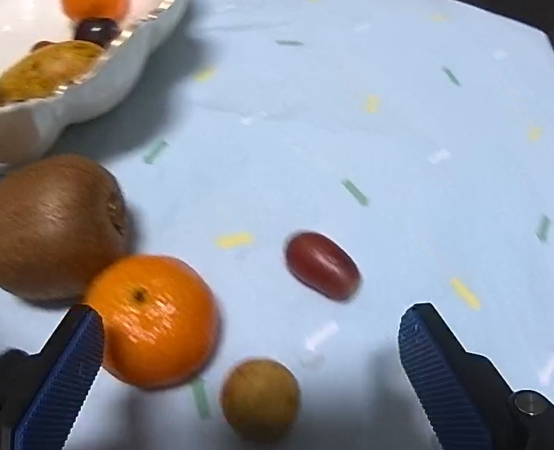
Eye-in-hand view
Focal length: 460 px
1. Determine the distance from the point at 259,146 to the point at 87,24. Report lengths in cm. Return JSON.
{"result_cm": 12.8}
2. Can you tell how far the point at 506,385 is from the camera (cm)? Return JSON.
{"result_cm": 8.1}
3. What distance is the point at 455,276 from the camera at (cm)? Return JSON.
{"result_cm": 18.3}
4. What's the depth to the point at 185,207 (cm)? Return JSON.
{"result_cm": 20.1}
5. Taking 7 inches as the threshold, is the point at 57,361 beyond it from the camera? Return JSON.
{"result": false}
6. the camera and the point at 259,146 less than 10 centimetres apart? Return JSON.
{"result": false}
